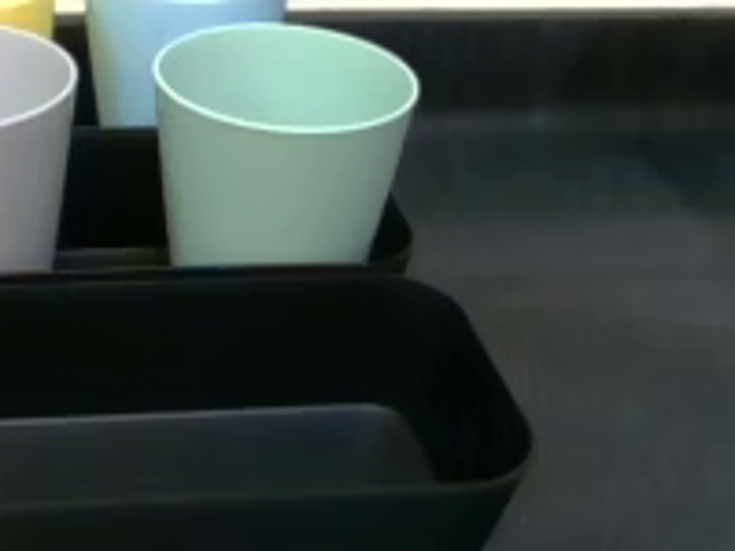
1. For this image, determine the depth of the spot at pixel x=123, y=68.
40.2 centimeters.
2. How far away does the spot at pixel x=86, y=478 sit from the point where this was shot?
31.4 centimeters.
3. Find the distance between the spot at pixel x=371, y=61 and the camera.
36.0 centimeters.
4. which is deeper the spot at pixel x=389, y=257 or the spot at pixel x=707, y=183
The spot at pixel x=707, y=183.
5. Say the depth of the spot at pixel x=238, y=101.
36.4 centimeters.
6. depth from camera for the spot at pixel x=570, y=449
35.5 centimeters.
